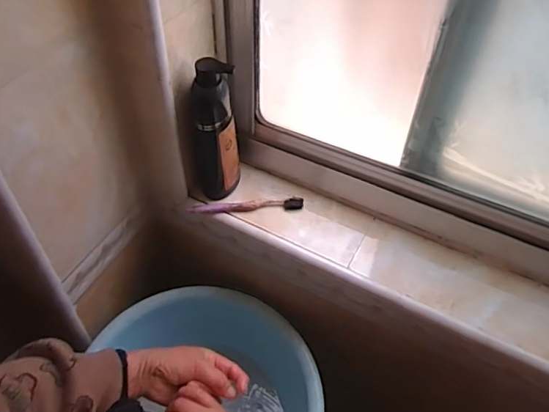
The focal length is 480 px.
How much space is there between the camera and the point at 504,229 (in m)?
0.700

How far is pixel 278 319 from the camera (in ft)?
2.625

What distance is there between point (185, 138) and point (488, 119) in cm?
39.2

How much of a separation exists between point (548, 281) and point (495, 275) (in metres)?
0.075

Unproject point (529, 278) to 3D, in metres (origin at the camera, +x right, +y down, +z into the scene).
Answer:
(0.340, 0.098, 0.665)

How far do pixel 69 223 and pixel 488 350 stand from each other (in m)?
0.573

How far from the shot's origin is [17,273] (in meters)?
0.762

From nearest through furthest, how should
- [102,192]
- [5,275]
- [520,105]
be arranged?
[520,105], [102,192], [5,275]

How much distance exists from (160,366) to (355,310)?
0.973 ft

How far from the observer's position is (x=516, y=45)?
52.8 cm

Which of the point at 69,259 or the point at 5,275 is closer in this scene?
the point at 69,259

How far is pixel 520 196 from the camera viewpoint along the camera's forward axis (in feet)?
2.054

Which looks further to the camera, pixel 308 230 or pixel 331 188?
pixel 331 188

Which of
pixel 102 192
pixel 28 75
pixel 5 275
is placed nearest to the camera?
pixel 28 75

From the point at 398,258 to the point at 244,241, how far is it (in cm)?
22.7

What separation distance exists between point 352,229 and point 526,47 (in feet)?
1.084

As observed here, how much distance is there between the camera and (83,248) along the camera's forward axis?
0.693m

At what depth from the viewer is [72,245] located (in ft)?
2.177

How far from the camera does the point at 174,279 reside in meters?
0.905

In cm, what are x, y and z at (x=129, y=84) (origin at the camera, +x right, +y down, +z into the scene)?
(-19.7, -16.4, 64.2)

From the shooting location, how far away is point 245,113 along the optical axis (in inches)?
29.48

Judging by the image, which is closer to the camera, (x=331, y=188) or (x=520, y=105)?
(x=520, y=105)

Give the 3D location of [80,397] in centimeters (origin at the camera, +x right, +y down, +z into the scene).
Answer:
(-19.3, 19.1, 46.8)
